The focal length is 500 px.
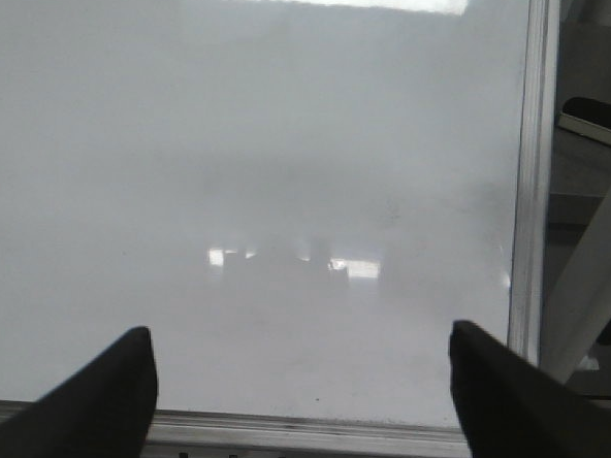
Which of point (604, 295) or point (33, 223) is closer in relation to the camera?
point (604, 295)

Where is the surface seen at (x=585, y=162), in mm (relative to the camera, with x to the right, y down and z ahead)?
(361, -86, 655)

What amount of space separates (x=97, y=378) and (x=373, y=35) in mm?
277

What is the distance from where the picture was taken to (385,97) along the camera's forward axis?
313 millimetres

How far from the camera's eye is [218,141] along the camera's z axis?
1.010 ft

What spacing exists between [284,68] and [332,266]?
0.412ft

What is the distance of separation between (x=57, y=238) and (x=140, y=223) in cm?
4.9

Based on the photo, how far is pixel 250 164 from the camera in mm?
309

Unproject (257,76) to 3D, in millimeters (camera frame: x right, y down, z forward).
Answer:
(-29, -93, 308)

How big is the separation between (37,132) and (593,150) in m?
0.64

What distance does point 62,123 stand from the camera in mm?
302

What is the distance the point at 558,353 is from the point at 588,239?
2.90 inches

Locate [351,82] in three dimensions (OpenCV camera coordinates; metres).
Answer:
(0.028, -0.091, 0.312)

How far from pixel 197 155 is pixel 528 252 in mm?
212

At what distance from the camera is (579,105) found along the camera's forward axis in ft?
2.15

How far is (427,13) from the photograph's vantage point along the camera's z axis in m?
0.31

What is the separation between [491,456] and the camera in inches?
3.76

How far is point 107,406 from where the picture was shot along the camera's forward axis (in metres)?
0.09

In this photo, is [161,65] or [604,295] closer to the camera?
[604,295]

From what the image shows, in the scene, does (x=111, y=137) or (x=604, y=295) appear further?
(x=111, y=137)

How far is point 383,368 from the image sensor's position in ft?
1.03
